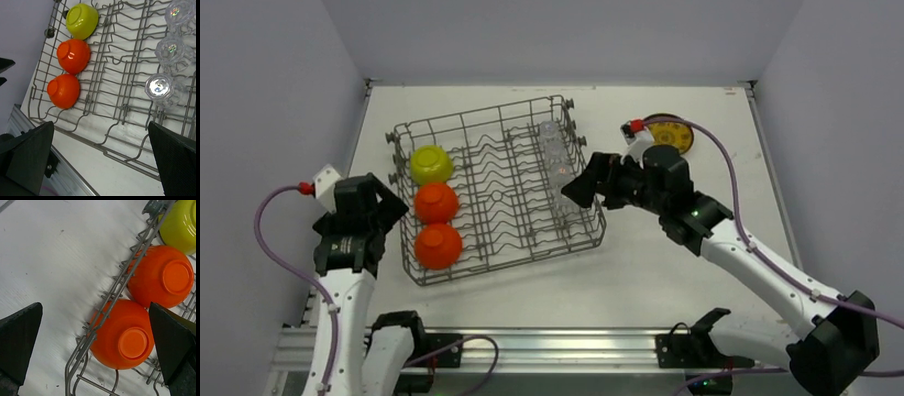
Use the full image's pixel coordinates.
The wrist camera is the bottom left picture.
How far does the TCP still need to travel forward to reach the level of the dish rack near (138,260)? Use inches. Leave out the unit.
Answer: 3.6
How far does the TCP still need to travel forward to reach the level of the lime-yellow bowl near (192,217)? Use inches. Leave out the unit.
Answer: 6.8
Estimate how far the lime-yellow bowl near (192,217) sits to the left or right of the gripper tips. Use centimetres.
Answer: right by 14.1
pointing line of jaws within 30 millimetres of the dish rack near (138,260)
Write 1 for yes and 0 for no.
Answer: 0
